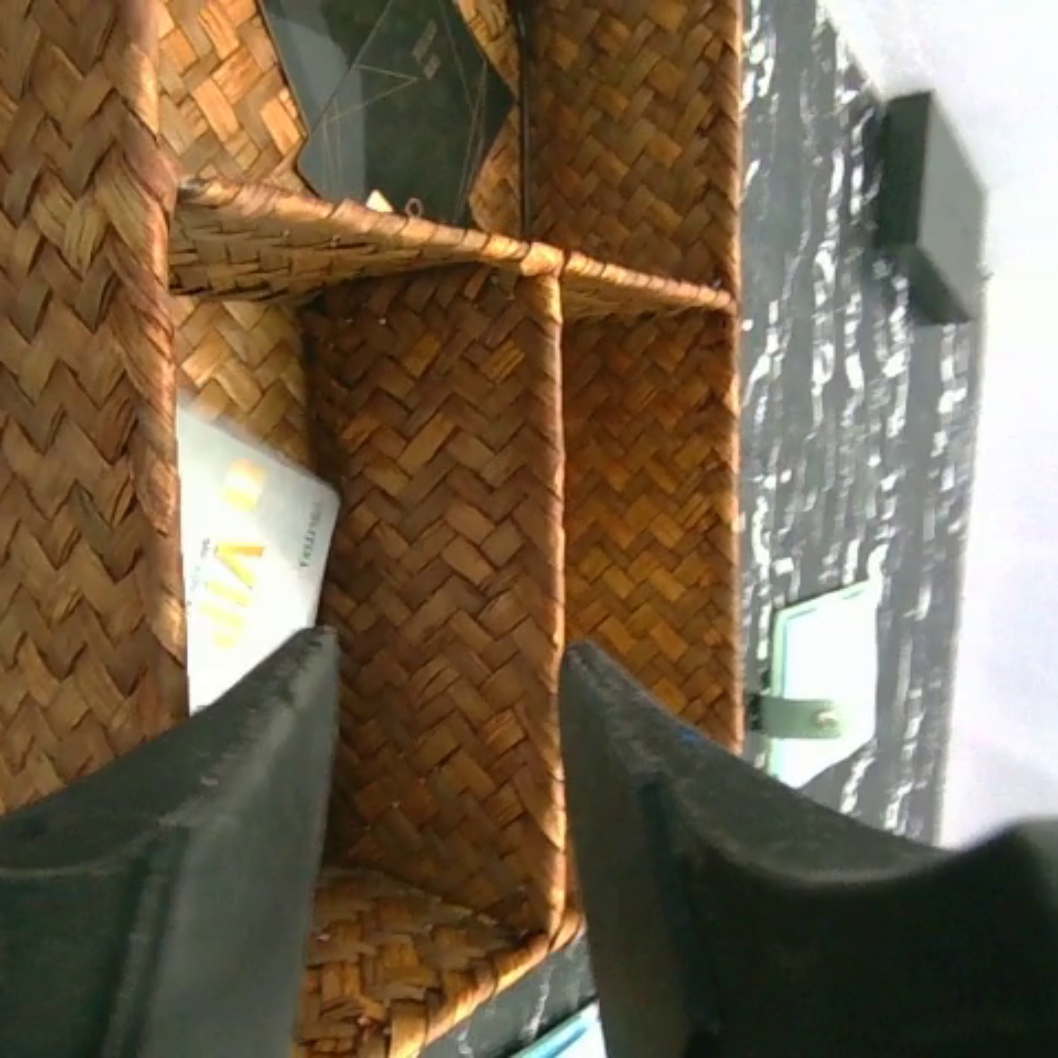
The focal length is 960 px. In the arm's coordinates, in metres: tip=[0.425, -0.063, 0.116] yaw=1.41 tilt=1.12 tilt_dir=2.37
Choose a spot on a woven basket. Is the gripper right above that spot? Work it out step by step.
Woven basket: at (483, 373)
Where the gripper would land: (113, 604)
Gap right in the picture ≈ 0.056 m
Gap up in the picture ≈ 0.052 m
Picture right, in the arm's axes = (cos(yaw), sin(yaw)) = (cos(1.41), sin(1.41)) = (0.160, 0.987)
Picture up, in the arm's axes = (-sin(yaw), cos(yaw)) = (-0.987, 0.160)
Move = gap right × picture right + gap up × picture up = 0.056 × (0.160, 0.987) + 0.052 × (-0.987, 0.160) = (-0.042, 0.064) m
Target = tip + move = (0.425, -0.063) + (-0.042, 0.064) = (0.383, 0.001) m
Distance to move = √((-0.042)² + 0.064²) = 0.077 m
Lined up (within 0.02 m)? 0.077 ≥ 0.02, so no
